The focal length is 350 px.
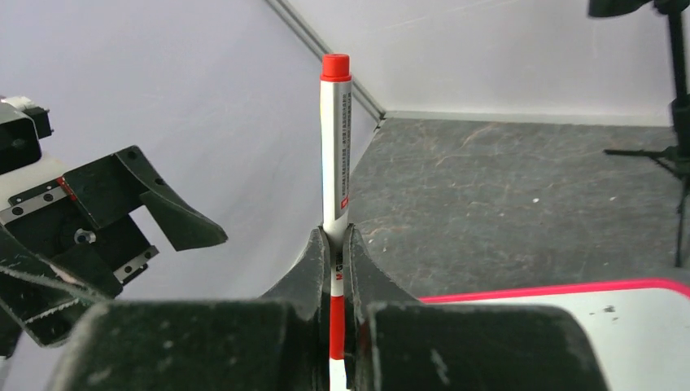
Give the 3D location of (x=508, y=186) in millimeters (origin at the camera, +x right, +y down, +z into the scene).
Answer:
(282, -18, 598)

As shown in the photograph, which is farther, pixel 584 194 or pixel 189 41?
pixel 189 41

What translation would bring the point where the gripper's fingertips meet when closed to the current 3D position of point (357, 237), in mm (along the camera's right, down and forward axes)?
(7, -2, -22)

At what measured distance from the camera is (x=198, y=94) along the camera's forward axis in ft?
2.425

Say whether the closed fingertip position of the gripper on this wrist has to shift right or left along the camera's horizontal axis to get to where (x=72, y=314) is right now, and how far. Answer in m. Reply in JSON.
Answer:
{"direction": "left", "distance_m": 0.180}

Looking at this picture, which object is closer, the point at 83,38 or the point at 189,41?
the point at 83,38

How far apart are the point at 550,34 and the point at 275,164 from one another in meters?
0.615

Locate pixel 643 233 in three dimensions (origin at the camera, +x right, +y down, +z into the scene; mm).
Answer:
(377, 46, 438)

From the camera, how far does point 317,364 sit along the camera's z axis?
0.062 metres

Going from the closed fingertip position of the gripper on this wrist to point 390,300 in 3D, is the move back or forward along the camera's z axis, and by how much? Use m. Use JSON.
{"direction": "back", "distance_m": 0.074}

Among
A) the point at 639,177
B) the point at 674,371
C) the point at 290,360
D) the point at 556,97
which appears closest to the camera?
the point at 290,360

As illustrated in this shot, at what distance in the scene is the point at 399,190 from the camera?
0.769m

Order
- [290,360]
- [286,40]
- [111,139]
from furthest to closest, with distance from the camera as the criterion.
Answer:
1. [286,40]
2. [111,139]
3. [290,360]

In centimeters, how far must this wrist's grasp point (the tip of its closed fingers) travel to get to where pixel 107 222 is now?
21.8

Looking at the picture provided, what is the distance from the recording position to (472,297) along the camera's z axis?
319mm

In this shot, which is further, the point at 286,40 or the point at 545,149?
the point at 286,40

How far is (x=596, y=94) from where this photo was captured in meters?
0.535

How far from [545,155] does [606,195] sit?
119 mm

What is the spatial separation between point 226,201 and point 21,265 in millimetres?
610

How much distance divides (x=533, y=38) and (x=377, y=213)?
0.427 metres

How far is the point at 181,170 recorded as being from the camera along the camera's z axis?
0.752 metres

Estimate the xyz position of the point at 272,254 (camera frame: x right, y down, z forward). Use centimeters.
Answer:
(-18.4, 15.1, 92.0)

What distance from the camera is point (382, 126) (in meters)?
0.940

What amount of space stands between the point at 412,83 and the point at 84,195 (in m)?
0.684

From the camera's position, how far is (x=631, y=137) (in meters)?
0.508

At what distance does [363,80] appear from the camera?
90.4cm

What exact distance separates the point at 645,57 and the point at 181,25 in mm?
769
